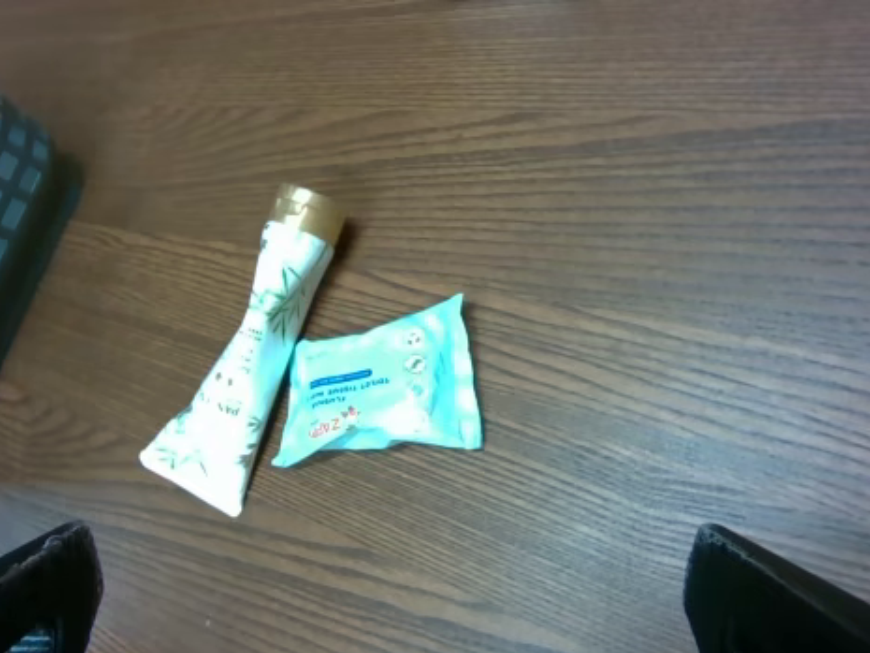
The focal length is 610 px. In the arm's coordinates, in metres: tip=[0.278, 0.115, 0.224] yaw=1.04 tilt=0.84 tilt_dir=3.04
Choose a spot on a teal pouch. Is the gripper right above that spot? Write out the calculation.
Teal pouch: pixel (380, 380)
Where the gripper would land: (589, 540)
Gap right in the picture ≈ -0.103 m
Gap up in the picture ≈ 0.086 m
Picture right, in the arm's axes = (cos(yaw), sin(yaw)) = (cos(1.04), sin(1.04)) = (0.506, 0.862)
Picture up, in the arm's axes = (-sin(yaw), cos(yaw)) = (-0.862, 0.506)
Move = gap right × picture right + gap up × picture up = -0.103 × (0.506, 0.862) + 0.086 × (-0.862, 0.506) = (-0.126, -0.045) m
Target = tip + move = (0.278, 0.115) + (-0.126, -0.045) = (0.152, 0.070) m
Length of the move = √((-0.126)² + (-0.045)²) = 0.134 m
Lined up (within 0.02 m)? 0.134 ≥ 0.02, so no
